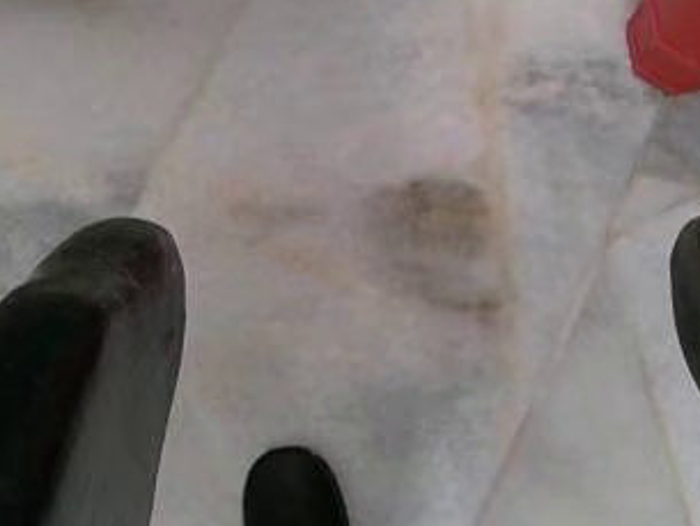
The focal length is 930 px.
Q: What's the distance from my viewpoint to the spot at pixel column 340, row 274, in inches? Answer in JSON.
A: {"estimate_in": 26.4}
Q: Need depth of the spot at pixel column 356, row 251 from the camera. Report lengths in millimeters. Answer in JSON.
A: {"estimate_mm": 672}
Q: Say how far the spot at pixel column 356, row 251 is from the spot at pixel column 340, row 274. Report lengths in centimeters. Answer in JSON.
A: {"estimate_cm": 2.0}
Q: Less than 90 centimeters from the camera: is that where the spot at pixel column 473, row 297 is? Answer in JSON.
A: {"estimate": true}
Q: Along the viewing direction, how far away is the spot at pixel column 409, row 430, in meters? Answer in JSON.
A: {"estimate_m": 0.655}
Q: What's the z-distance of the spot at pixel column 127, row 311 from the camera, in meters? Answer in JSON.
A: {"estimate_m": 0.076}
